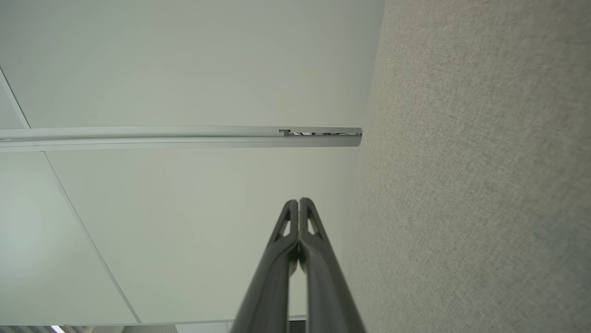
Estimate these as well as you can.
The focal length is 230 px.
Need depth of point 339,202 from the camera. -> approximately 0.82m
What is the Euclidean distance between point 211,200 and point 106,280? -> approximately 0.58m
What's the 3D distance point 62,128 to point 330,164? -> approximately 0.81m
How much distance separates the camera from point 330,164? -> approximately 0.76m
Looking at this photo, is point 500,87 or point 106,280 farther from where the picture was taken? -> point 106,280
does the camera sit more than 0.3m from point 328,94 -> yes
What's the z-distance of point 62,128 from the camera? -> approximately 0.64m
